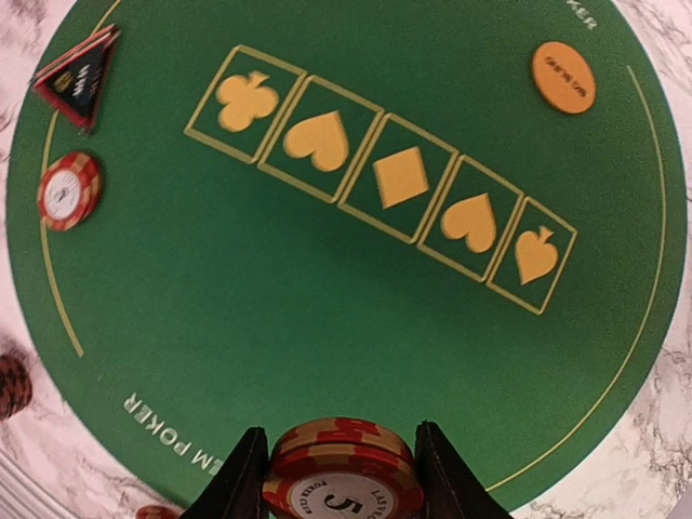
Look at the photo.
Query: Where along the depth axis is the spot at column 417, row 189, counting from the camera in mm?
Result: 187 mm.
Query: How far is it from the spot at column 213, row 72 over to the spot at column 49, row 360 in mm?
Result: 201 mm.
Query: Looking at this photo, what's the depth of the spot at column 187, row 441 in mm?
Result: 188 mm.
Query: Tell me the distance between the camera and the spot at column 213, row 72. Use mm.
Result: 177 mm.
